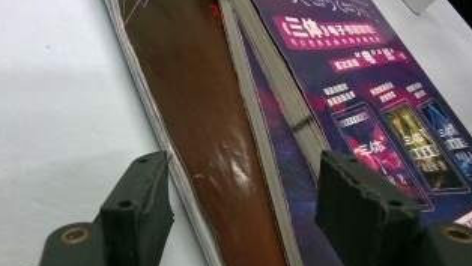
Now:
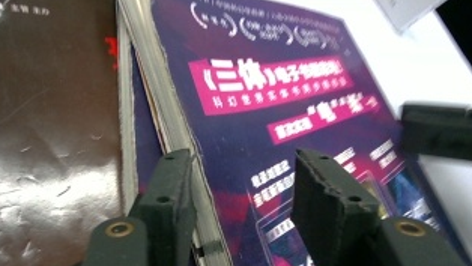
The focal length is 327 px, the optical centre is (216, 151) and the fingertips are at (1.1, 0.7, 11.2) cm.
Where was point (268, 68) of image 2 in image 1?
[322, 25]
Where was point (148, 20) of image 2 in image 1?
out of view
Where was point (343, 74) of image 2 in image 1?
[376, 34]
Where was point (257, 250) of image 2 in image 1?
[334, 129]
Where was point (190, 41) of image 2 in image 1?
[269, 4]
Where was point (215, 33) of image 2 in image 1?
[284, 0]
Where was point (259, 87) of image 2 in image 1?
[319, 36]
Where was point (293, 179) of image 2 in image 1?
[351, 95]
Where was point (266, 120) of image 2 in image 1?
[327, 57]
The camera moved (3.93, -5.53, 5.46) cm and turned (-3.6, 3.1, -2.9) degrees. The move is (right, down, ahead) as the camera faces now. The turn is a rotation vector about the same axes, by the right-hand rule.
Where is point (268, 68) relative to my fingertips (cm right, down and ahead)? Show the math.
Match in image 1: (322, 25)
Lens distortion: small
With the camera's turn undone = (322, 25) rotated by (3.6, -3.1, 2.9) degrees = (312, 8)
Parallax in y = 8 − 68 = -60 px
Pixels from centre = 8 − 151 = -143 px
Depth = (focal length × move down − pixels from centre × move ahead) / parallax = (327 × (-5.53) − (-143) × 5.46) / (-60) = (-1808.31 − (-780.78)) / (-60) = -1027.53 / (-60) = 17.1 cm
Right of the camera = (x − centre x) × depth / focal length = (268 − 216) × 17.1 / 327 = 2.7 cm
Down from the camera = (y − centre y) × depth / focal length = (68 − 151) × 17.1 / 327 = -4.3 cm
From the fingertips = (right, down, depth) − fingertips = (2.7, -4.3, 17.1) − (1.1, 0.7, 11.2) = (1.6, -5.0, 5.9) cm
If I closed now, would that point be between the fingertips? no
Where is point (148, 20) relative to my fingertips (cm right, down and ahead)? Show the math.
Match in image 1: out of view, so can't triangulate
Depth by eye ≈ 13.5 cm
Right of the camera = (x − centre x) × depth / focal length = (148 − 216) × 13.5 / 327 = -2.8 cm
Down from the camera = (y − centre y) × depth / focal length = (20 − 151) × 13.5 / 327 = -5.4 cm
From the fingertips = (right, down, depth) − fingertips = (-2.8, -5.4, 13.5) − (1.1, 0.7, 11.2) = (-3.9, -6.1, 2.3) cm
If I closed now, would that point be between the fingertips? no
